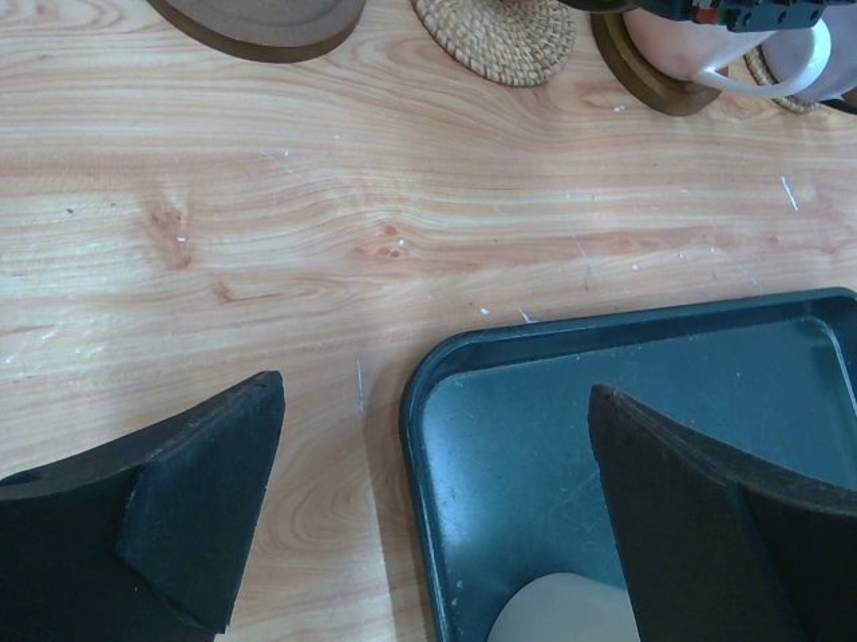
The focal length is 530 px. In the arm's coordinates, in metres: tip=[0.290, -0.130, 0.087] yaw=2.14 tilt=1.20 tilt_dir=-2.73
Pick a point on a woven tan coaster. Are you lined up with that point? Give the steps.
Woven tan coaster: pixel (493, 30)
Where the gripper would land if lowered straight down: (365, 418)
Error right in the picture ~ 0.053 m
Error up in the picture ~ 0.213 m
Picture right, in the arm's axes = (cos(yaw), sin(yaw)) = (cos(2.14), sin(2.14)) = (-0.539, 0.842)
Picture up, in the arm's axes = (-sin(yaw), cos(yaw)) = (-0.842, -0.539)
Move = error right * picture right + error up * picture up = 0.053 * (-0.539, 0.842) + 0.213 * (-0.842, -0.539) = (-0.208, -0.070) m
New position = tip + move = (0.290, -0.130) + (-0.208, -0.070) = (0.082, -0.200) m
Distance to move = sqrt((-0.208)**2 + (-0.070)**2) = 0.219 m
Lined up (within 0.02 m)? 0.219 >= 0.02, so no
